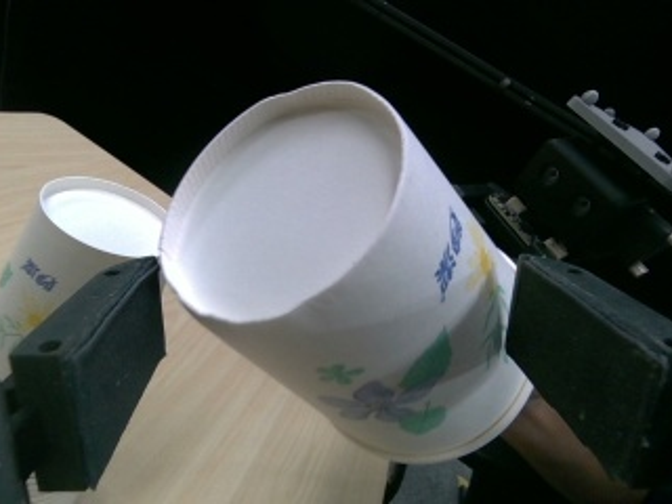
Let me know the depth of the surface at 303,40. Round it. Roughly 110 cm.
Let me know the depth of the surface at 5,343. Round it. Roughly 16 cm.
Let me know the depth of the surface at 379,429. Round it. Roughly 12 cm.
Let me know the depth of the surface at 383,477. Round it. Roughly 40 cm.
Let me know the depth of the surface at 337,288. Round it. Roughly 7 cm.
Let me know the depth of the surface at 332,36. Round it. Roughly 109 cm.
